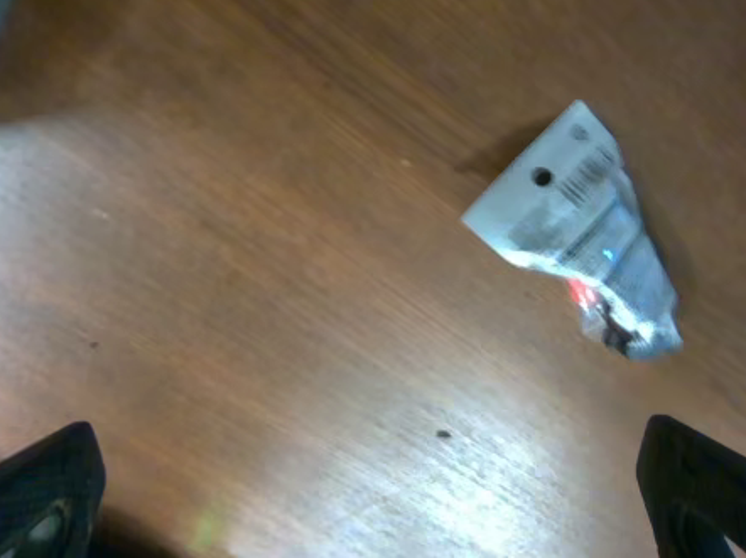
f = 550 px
How far are you from the silver packet? Measure from the fingertips. Tell me briefly. -> Estimated at 7.3 inches.
